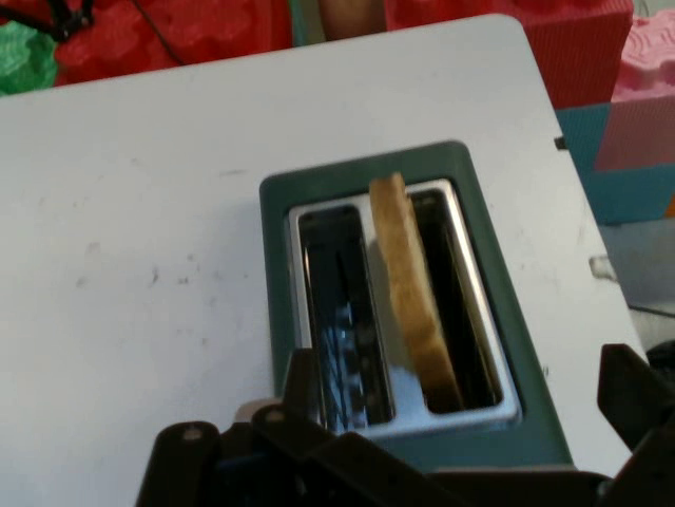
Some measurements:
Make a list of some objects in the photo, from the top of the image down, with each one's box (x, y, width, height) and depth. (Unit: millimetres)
red foam block: [385, 0, 248, 109]; 838 mm
teal foam block: [288, 0, 19, 46]; 1148 mm
red foam block: [55, 0, 237, 83]; 834 mm
pink foam block: [596, 10, 79, 161]; 962 mm
teal foam block: [556, 104, 119, 121]; 1103 mm
green toaster: [259, 142, 313, 330]; 406 mm
bread slice: [369, 173, 94, 239]; 271 mm

